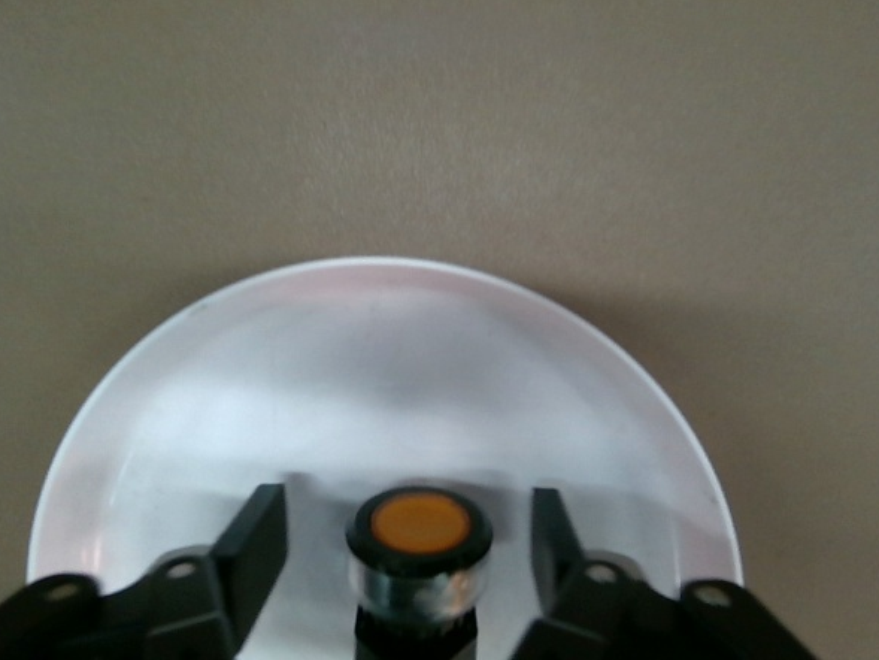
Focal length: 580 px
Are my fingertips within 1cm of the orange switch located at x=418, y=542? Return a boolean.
false
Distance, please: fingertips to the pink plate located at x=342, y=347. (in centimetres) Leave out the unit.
5.2
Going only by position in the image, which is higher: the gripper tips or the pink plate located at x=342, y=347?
the pink plate located at x=342, y=347
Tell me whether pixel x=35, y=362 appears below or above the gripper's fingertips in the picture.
above
